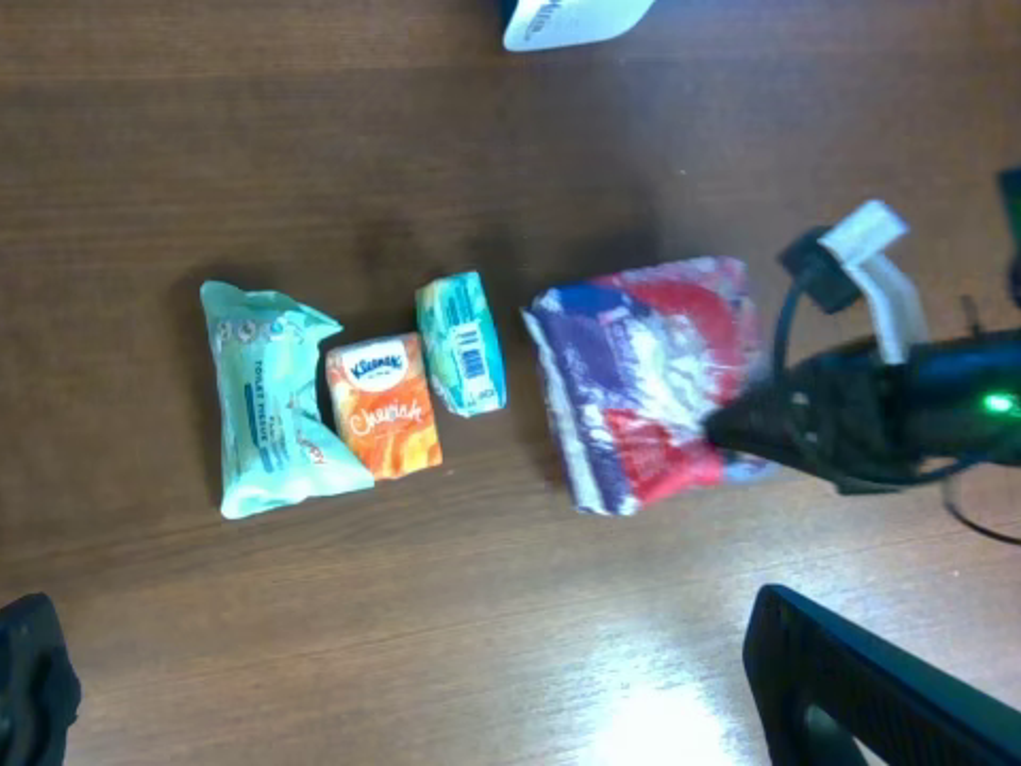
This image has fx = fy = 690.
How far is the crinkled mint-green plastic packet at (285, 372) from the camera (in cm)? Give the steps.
Real size ≈ 11.2 cm
Edge pixels: (277, 292), (298, 501)
Apparent size = √((298 − 277)² + (501 − 292)²) = 210 px
Distance from the camera = focal length × real size / apparent size = 690 × 11.2 / 210 = 36.8 cm
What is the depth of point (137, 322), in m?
0.378
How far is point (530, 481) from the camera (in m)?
0.428
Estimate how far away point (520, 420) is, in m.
0.426
